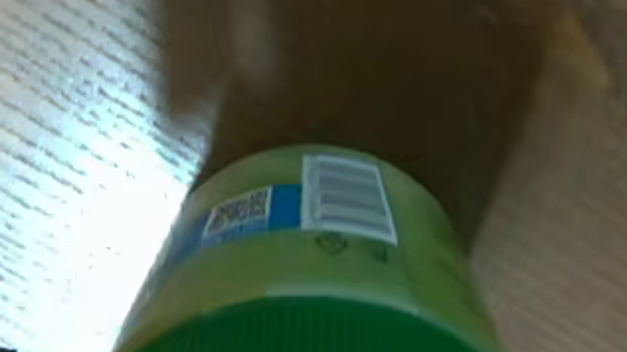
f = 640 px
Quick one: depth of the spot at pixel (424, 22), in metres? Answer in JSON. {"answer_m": 0.132}
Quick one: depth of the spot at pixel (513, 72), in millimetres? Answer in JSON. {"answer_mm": 136}
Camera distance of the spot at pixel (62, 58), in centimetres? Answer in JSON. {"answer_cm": 13.4}
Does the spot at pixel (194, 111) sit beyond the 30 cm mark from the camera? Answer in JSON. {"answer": false}
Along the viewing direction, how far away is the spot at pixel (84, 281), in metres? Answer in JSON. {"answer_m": 0.154}
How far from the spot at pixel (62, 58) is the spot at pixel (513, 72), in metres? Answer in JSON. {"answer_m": 0.095}
